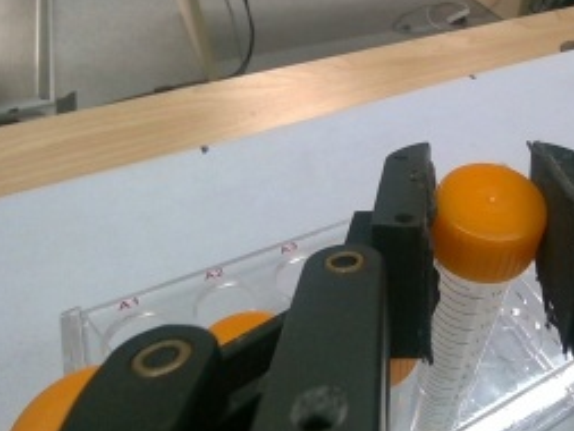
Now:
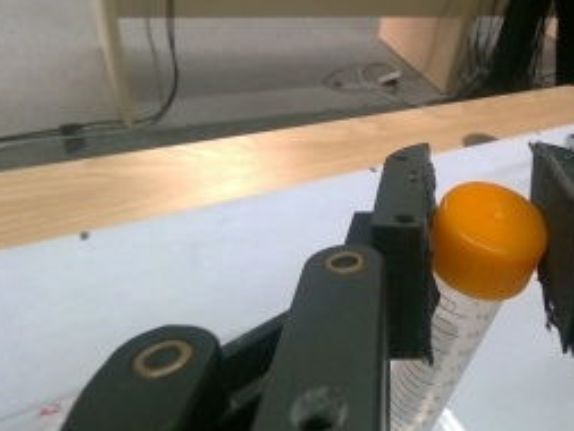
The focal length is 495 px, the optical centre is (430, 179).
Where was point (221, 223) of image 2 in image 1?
[329, 133]
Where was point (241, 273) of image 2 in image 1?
[356, 177]
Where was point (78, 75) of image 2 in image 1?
[164, 41]
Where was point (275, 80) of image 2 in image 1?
[344, 29]
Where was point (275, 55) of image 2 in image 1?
[342, 4]
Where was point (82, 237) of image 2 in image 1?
[203, 150]
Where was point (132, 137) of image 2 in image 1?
hidden
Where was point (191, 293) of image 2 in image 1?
[311, 197]
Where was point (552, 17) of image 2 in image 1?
out of view
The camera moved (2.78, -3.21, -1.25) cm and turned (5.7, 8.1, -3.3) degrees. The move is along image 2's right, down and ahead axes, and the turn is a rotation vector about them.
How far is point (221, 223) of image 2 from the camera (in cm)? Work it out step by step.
Match in image 1: (329, 133)
Lens distortion: small
Without the rotation = (329, 133) rotated by (-5.7, -8.1, 3.3) degrees = (256, 174)
Shift in y = 174 − 223 = -49 px
Pixels from centre = 174 − 179 = -5 px
Depth = (focal length × move down − pixels from centre × move ahead) ÷ shift = (495 × (-3.21) − (-5) × (-1.25)) ÷ (-49) = (-1588.95 − 6.25) ÷ (-49) = -1595.2 ÷ (-49) = 32.6 cm
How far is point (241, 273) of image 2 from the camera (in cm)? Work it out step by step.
Match in image 1: (356, 177)
Lens distortion: small
Without the rotation = (356, 177) rotated by (-5.7, -8.1, 3.3) degrees = (281, 221)
Shift in y = 221 − 273 = -52 px
Pixels from centre = 221 − 179 = 42 px
Depth = (focal length × move down − pixels from centre × move ahead) ÷ shift = (495 × (-3.21) − 42 × (-1.25)) ÷ (-52) = (-1588.95 − (-52.5)) ÷ (-52) = -1536.45 ÷ (-52) = 29.5 cm
